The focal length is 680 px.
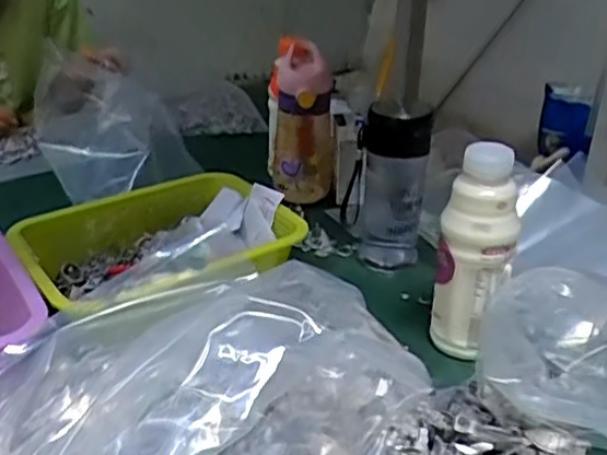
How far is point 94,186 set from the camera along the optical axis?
871 mm

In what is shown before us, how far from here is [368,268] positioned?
775mm

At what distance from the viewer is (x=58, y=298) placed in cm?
58.3

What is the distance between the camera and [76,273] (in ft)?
2.315

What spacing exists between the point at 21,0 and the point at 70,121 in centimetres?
32.1

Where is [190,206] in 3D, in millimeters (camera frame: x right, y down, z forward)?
(-132, -25, 799)

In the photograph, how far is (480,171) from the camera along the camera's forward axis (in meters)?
0.579

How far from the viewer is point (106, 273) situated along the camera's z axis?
71.8cm

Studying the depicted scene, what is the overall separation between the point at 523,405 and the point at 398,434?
9.3 centimetres

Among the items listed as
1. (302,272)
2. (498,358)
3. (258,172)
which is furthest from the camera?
(258,172)

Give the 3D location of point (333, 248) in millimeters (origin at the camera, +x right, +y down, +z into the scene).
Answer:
(35, 25, 814)

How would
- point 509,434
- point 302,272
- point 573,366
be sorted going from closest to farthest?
point 302,272, point 509,434, point 573,366

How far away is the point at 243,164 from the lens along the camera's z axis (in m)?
1.132

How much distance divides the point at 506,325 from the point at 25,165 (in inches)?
30.42

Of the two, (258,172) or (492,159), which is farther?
(258,172)

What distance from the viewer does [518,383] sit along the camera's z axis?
47.8cm

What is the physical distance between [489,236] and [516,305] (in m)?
0.118

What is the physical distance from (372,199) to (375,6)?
1.808m

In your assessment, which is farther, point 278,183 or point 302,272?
point 278,183

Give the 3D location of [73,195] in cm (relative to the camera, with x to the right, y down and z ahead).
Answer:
(-28.4, -4.0, 84.3)

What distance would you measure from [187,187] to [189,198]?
0.061 ft

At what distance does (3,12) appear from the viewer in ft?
3.879

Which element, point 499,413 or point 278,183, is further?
point 278,183
